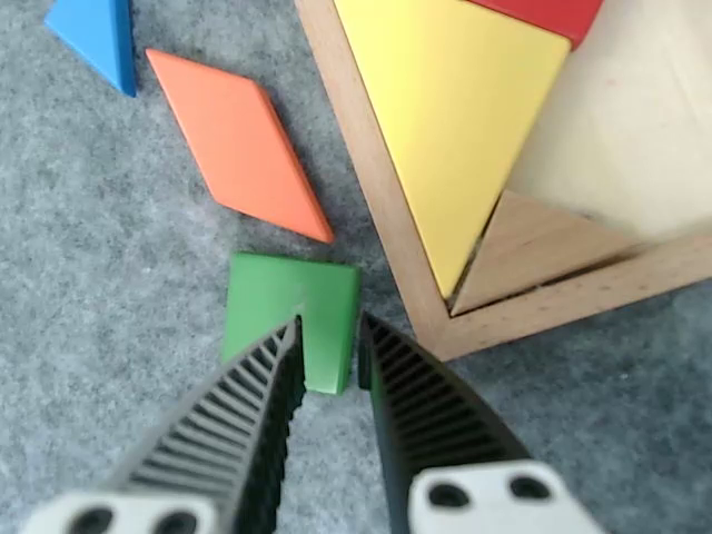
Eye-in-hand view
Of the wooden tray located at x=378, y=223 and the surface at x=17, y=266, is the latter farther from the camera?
Yes.
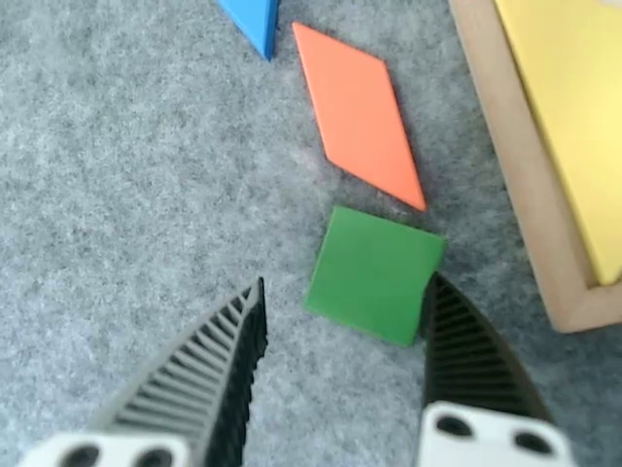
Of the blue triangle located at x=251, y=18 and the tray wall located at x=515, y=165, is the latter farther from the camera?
No.
